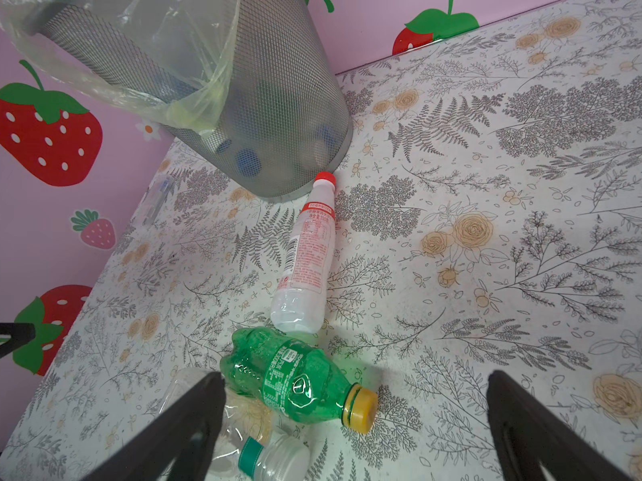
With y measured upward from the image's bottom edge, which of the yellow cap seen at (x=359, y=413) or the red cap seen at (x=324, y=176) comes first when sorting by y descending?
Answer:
The red cap
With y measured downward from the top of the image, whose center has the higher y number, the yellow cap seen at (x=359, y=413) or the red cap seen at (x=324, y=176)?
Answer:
The yellow cap
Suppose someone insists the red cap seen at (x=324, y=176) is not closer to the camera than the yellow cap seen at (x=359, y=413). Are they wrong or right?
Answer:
Right
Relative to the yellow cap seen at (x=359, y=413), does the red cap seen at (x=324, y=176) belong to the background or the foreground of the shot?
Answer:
The background
